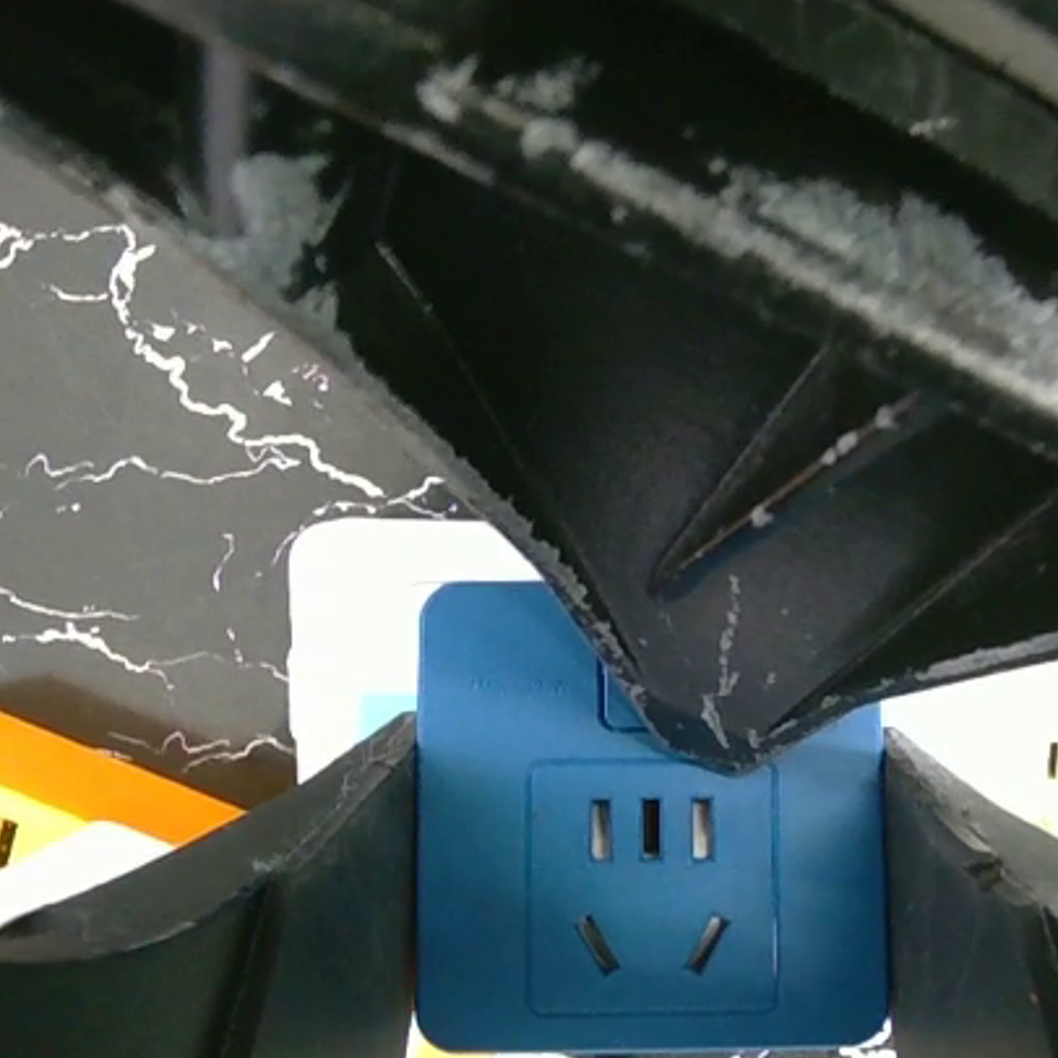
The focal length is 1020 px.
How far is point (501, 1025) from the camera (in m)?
0.123
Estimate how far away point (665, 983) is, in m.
0.123
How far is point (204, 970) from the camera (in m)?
0.070
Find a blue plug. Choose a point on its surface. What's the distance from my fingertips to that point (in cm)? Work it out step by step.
Where the fingertips would meet: at (657, 754), depth ≈ 14.9 cm
Blue plug: at (650, 900), depth ≈ 12.3 cm
Ahead = object depth − fingertip depth = 12.3 − 14.9 = -2.6 cm
Right of the fingertips ≈ -0.1 cm
Down from the fingertips ≈ 1.4 cm
Total distance = √(ahead² + right² + down²) = √((-2.6)² + (-0.1)² + 1.4²) = 3.0 cm
